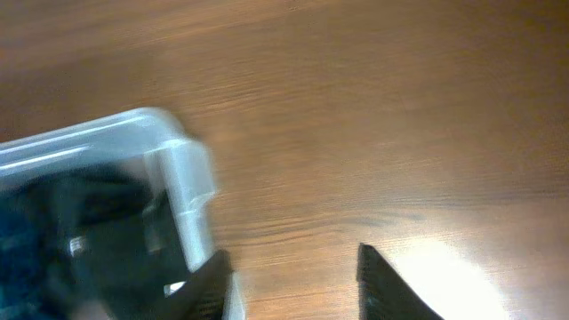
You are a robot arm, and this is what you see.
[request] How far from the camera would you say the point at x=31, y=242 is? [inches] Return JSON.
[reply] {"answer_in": 13.0}
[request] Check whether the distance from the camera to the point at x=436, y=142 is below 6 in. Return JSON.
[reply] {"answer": false}
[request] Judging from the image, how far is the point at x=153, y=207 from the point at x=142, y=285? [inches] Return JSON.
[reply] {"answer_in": 3.4}
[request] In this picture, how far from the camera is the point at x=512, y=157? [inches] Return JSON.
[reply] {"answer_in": 13.4}
